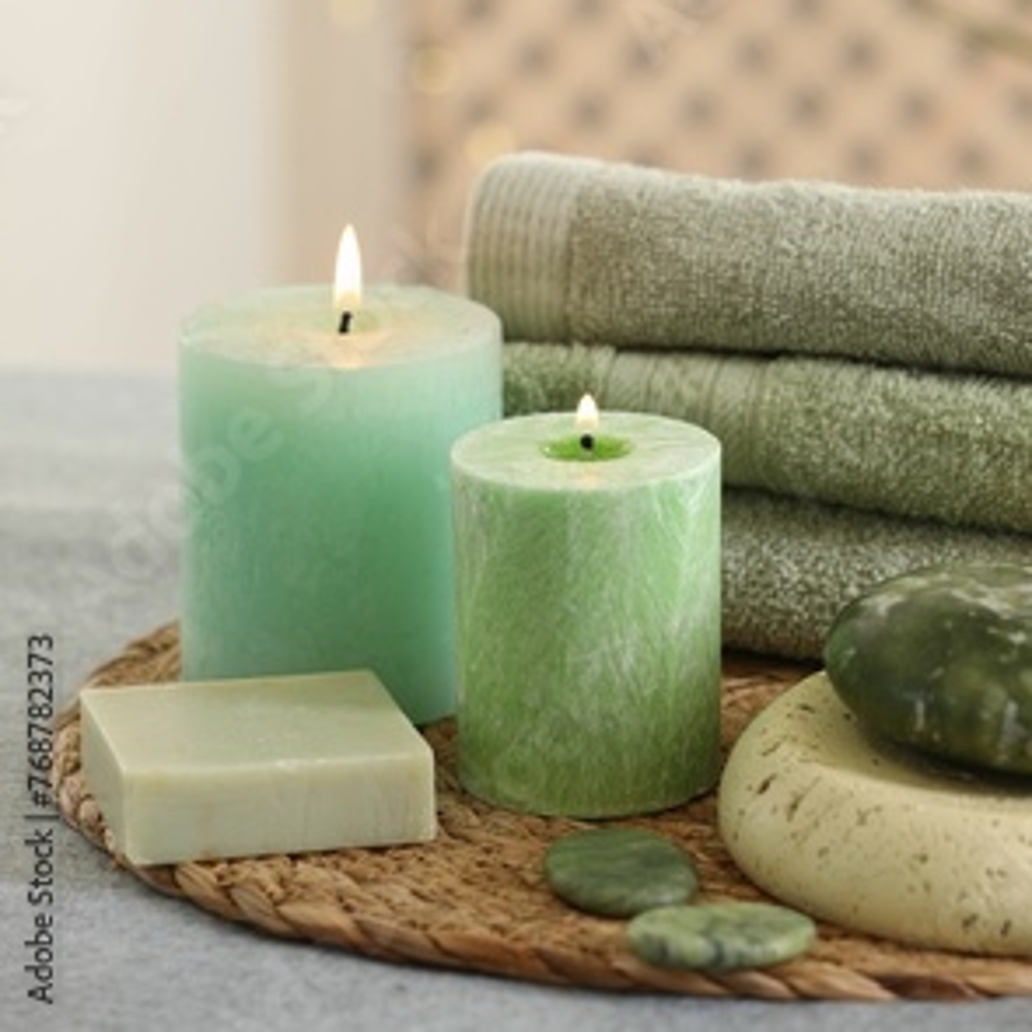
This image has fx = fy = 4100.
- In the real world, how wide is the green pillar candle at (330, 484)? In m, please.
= 0.061
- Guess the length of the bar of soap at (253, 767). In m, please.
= 0.074
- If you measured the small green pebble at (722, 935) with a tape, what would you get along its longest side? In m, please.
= 0.036
